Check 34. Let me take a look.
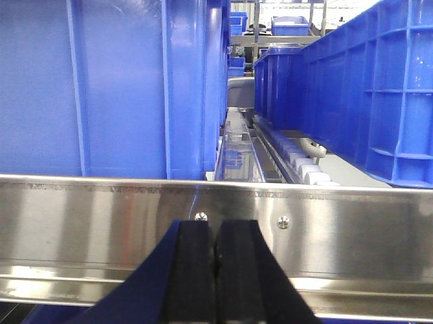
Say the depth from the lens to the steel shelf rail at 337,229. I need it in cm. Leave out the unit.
23.9
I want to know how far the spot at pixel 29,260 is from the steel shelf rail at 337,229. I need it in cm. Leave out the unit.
22.9
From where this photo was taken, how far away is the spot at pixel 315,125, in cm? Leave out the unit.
55.3
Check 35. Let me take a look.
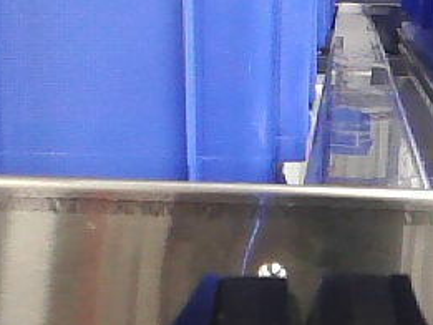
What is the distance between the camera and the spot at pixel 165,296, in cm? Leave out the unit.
25.7
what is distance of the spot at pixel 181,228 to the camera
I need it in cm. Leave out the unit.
25.5
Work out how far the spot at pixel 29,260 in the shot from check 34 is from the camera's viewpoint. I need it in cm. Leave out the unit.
25.4
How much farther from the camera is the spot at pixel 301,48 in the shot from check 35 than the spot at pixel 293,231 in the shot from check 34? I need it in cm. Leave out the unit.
7.8
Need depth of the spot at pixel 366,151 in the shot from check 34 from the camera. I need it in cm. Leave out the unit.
32.8
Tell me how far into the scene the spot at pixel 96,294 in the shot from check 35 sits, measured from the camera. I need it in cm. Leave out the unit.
25.9
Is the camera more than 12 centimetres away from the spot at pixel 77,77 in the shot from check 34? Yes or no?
Yes
